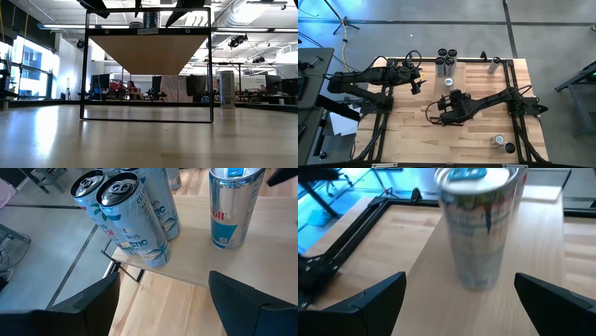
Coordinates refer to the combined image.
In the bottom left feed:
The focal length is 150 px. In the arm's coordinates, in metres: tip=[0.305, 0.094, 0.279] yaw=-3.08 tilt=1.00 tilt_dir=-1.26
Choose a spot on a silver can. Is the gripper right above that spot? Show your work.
Silver can: pixel (232, 207)
Going straight down, the gripper lands at: (192, 319)
Offset right in the picture ≈ 0.077 m
Offset up in the picture ≈ 0.099 m
Picture right, in the arm's axes = (cos(yaw), sin(yaw)) = (cos(-3.08), sin(-3.08)) = (-0.998, -0.062)
Picture up, in the arm's axes = (-sin(yaw), cos(yaw)) = (0.062, -0.998)
Move = offset right × picture right + offset up × picture up = 0.077 × (-0.998, -0.062) + 0.099 × (0.062, -0.998) = (-0.071, -0.104) m
Goal = tip + move = (0.305, 0.094) + (-0.071, -0.104) = (0.234, -0.010) m
Distance to move = √((-0.071)² + (-0.104)²) = 0.126 m
Lined up (within 0.02 m)? 0.126 ≥ 0.02, so no
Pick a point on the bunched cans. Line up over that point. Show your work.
Bunched cans: pixel (135, 219)
Going straight down, the gripper lands at: (192, 319)
Offset right in the picture ≈ -0.032 m
Offset up in the picture ≈ 0.085 m
Picture right, in the arm's axes = (cos(yaw), sin(yaw)) = (cos(-3.08), sin(-3.08)) = (-0.998, -0.062)
Picture up, in the arm's axes = (-sin(yaw), cos(yaw)) = (0.062, -0.998)
Move = offset right × picture right + offset up × picture up = -0.032 × (-0.998, -0.062) + 0.085 × (0.062, -0.998) = (0.037, -0.083) m
Goal = tip + move = (0.305, 0.094) + (0.037, -0.083) = (0.342, 0.011) m
Distance to move = √(0.037² + (-0.083)²) = 0.091 m
Lined up to begin with (within 0.02 m)? 0.091 ≥ 0.02, so no
